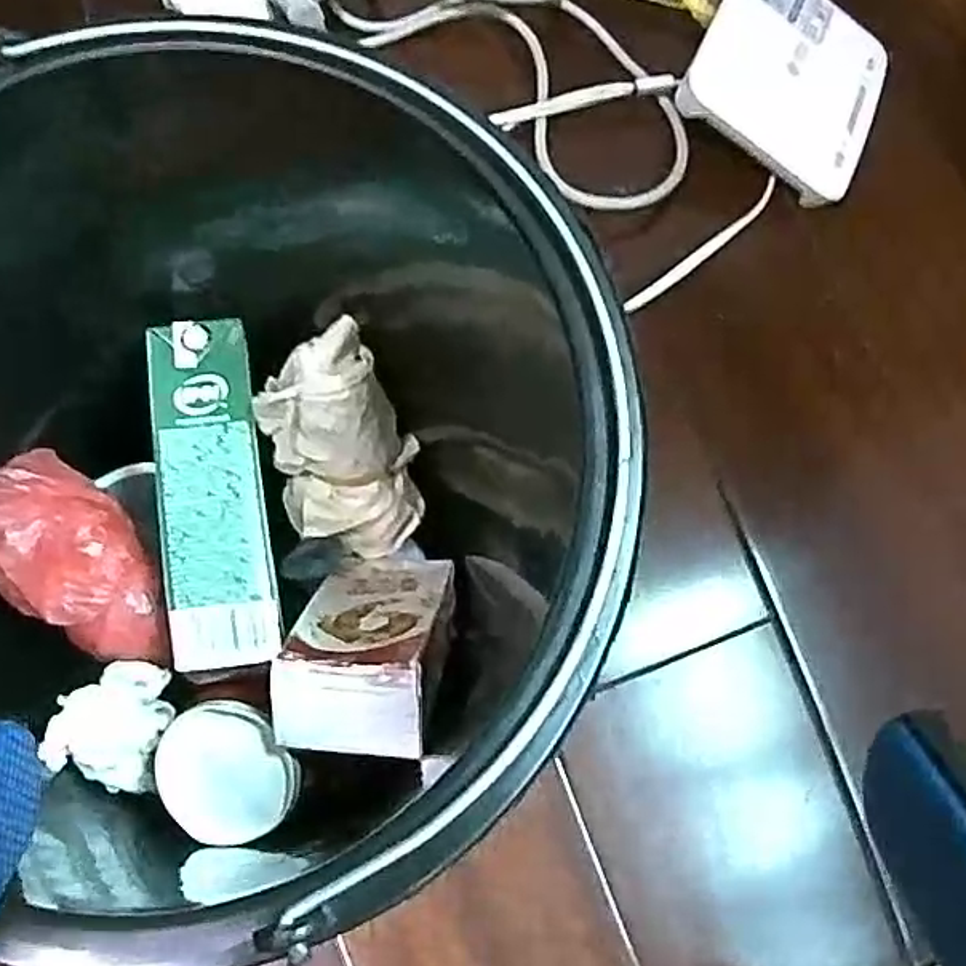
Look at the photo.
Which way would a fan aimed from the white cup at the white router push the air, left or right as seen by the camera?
right
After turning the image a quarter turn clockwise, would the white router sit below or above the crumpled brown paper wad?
below
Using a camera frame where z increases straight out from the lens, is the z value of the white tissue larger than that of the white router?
no
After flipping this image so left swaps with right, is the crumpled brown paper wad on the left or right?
right
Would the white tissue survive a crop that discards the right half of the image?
yes
